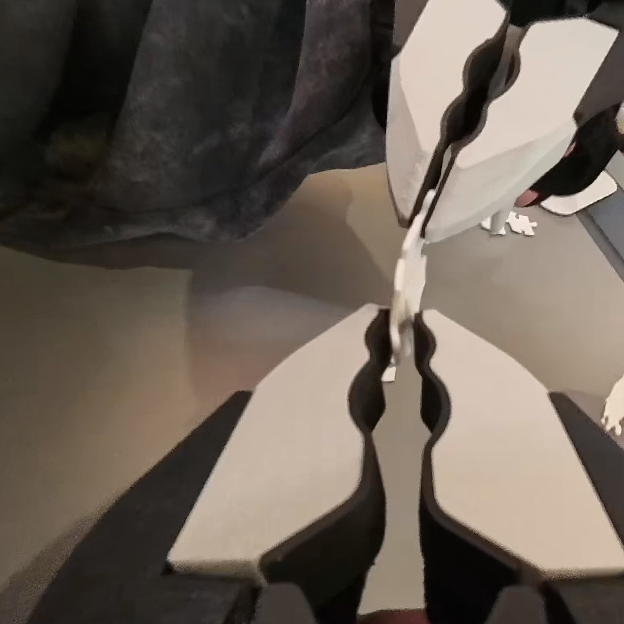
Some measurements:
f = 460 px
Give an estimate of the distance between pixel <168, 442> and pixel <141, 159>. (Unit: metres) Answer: 0.152 m
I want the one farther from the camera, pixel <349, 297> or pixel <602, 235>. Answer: Pixel <602, 235>
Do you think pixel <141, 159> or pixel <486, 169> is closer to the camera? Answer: Pixel <486, 169>
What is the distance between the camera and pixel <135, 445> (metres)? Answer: 0.260 m
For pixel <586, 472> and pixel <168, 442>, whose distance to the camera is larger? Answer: Pixel <168, 442>
